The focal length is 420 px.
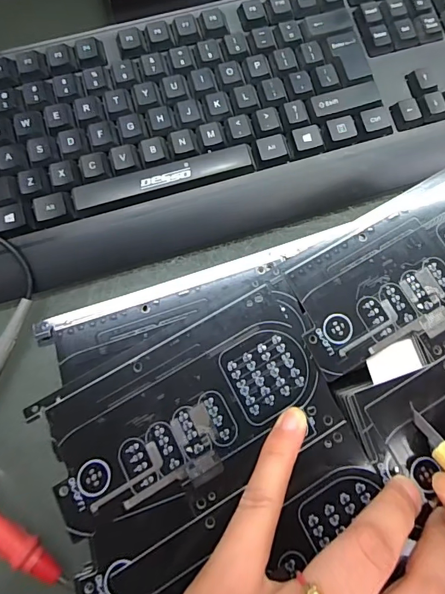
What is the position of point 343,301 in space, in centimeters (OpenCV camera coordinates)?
(5.8, 0.1, 20.1)

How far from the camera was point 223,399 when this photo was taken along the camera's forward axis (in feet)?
0.655

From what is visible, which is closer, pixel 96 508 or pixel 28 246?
pixel 96 508

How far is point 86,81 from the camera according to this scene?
0.260 metres

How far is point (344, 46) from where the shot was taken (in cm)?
25.6

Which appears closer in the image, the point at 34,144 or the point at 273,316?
the point at 273,316

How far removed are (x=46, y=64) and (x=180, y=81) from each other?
0.088 metres

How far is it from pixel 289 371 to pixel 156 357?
0.061 m

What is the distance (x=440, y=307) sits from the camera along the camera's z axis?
196mm

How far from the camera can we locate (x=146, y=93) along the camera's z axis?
0.259 m

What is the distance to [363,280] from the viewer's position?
20.0 cm

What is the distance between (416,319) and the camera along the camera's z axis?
197 millimetres

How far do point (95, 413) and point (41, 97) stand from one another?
0.195 m

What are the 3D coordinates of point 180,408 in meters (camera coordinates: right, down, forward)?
(-0.017, 0.047, 0.201)

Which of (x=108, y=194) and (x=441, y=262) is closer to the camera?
(x=441, y=262)

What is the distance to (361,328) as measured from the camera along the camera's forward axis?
199 millimetres

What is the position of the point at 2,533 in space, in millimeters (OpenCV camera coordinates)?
(-111, 117, 251)

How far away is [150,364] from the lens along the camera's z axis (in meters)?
0.204

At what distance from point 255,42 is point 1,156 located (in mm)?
178

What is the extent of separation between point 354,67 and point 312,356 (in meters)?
0.196
